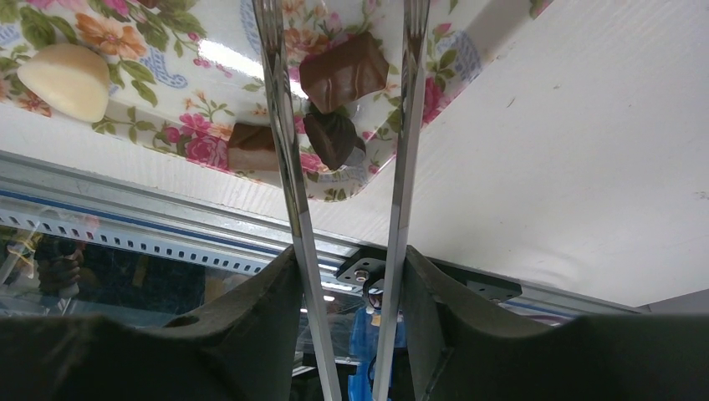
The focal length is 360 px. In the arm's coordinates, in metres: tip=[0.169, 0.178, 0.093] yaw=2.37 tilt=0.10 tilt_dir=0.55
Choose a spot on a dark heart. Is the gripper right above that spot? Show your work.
Dark heart: pixel (330, 138)
Spot straight below the gripper: (355, 148)
Gap right in the image ≈ -0.011 m
Gap up in the image ≈ 0.011 m
Image right, in the arm's axes = (cos(yaw), sin(yaw)) = (cos(2.37), sin(2.37)) = (-0.717, 0.697)
Image up, in the arm's axes = (-sin(yaw), cos(yaw)) = (-0.697, -0.717)
Move = gap right * image right + gap up * image up = -0.011 * (-0.717, 0.697) + 0.011 * (-0.697, -0.717) = (0.000, -0.016) m
New position = tip + move = (0.169, 0.178) + (0.000, -0.016) = (0.169, 0.162) m
Distance to move = sqrt(0.000^2 + (-0.016)^2) = 0.016 m
Lined up (within 0.02 m)? 0.016 < 0.02, so yes
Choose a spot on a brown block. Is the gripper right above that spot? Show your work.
Brown block: pixel (343, 71)
Spot straight below the gripper: (355, 148)
Gap right in the image ≈ -0.004 m
Gap up in the image ≈ 0.042 m
Image right, in the arm's axes = (cos(yaw), sin(yaw)) = (cos(2.37), sin(2.37)) = (-0.717, 0.697)
Image up, in the arm's axes = (-sin(yaw), cos(yaw)) = (-0.697, -0.717)
Move = gap right * image right + gap up * image up = -0.004 * (-0.717, 0.697) + 0.042 * (-0.697, -0.717) = (-0.026, -0.033) m
New position = tip + move = (0.169, 0.178) + (-0.026, -0.033) = (0.143, 0.145) m
Distance to move = sqrt((-0.026)^2 + (-0.033)^2) = 0.042 m
Lined up (within 0.02 m)? 0.042 >= 0.02, so no
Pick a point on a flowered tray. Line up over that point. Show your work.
Flowered tray: pixel (167, 50)
Spot straight below the gripper: (355, 148)
Gap right in the image ≈ -0.081 m
Gap up in the image ≈ 0.042 m
Image right, in the arm's axes = (cos(yaw), sin(yaw)) = (cos(2.37), sin(2.37)) = (-0.717, 0.697)
Image up, in the arm's axes = (-sin(yaw), cos(yaw)) = (-0.697, -0.717)
Move = gap right * image right + gap up * image up = -0.081 * (-0.717, 0.697) + 0.042 * (-0.697, -0.717) = (0.029, -0.087) m
New position = tip + move = (0.169, 0.178) + (0.029, -0.087) = (0.198, 0.091) m
Distance to move = sqrt(0.029^2 + (-0.087)^2) = 0.092 m
Lined up before moving (within 0.02 m)? 0.092 >= 0.02, so no
